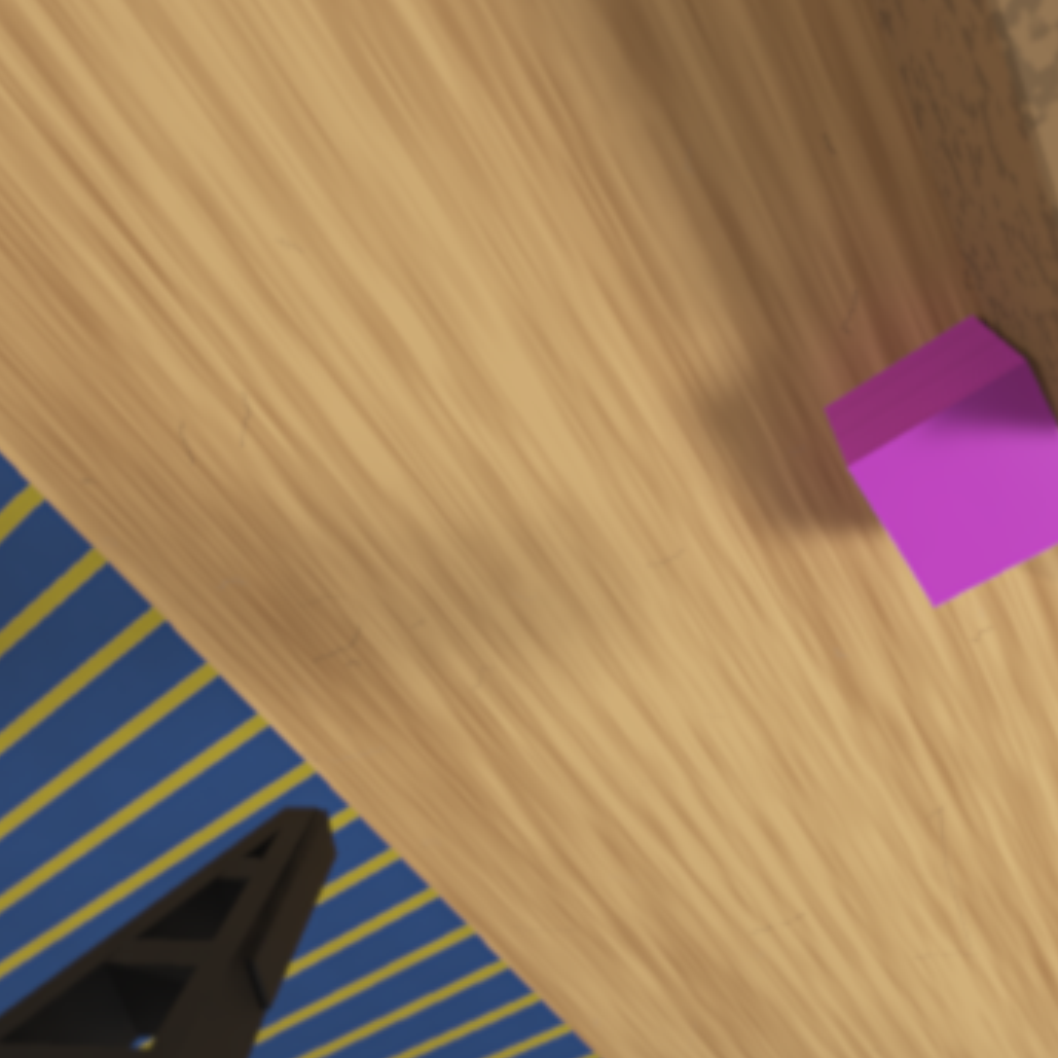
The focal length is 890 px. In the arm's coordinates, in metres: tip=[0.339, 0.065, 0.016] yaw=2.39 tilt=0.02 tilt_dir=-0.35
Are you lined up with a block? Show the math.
Block: at (960, 461)
Going straight down, the gripper lands at: (699, 559)
Offset right in the image ≈ 0.044 m
Offset up in the image ≈ 0.039 m
Image right, in the arm's axes = (cos(yaw), sin(yaw)) = (cos(2.39), sin(2.39)) = (-0.731, 0.683)
Image up, in the arm's axes = (-sin(yaw), cos(yaw)) = (-0.683, -0.731)
Move = offset right × image right + offset up × image up = 0.044 × (-0.731, 0.683) + 0.039 × (-0.683, -0.731) = (-0.059, 0.002) m
New position = tip + move = (0.339, 0.065) + (-0.059, 0.002) = (0.280, 0.067) m
Length of the move = √((-0.059)² + 0.002²) = 0.059 m
Lined up (within 0.02 m)? 0.059 ≥ 0.02, so no
